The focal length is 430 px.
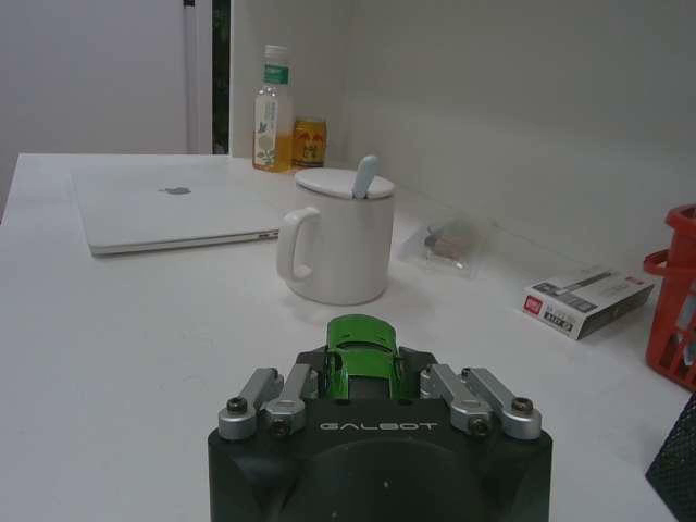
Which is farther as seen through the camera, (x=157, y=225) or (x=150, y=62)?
(x=150, y=62)

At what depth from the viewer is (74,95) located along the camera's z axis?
6.133ft

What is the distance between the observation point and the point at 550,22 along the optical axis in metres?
0.506

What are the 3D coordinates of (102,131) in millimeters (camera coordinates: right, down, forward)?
(-1121, -627, 1980)

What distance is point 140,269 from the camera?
0.370 m

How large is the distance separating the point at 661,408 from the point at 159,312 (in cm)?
35.2

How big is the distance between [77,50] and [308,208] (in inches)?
80.61

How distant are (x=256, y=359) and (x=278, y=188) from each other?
0.428 m

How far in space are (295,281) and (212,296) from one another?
2.78 inches

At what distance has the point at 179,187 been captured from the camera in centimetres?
56.0

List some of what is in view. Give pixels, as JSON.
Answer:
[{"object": "little green toy car", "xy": [363, 365]}]

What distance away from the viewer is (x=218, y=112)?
2200 mm

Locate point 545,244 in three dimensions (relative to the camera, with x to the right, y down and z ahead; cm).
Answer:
(26.4, -2.6, 54.9)

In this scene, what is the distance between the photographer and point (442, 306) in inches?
14.70

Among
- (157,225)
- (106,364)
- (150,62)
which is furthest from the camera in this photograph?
(150,62)

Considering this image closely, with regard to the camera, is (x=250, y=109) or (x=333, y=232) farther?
(x=250, y=109)

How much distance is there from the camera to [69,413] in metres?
0.217

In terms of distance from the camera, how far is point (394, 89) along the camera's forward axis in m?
0.764
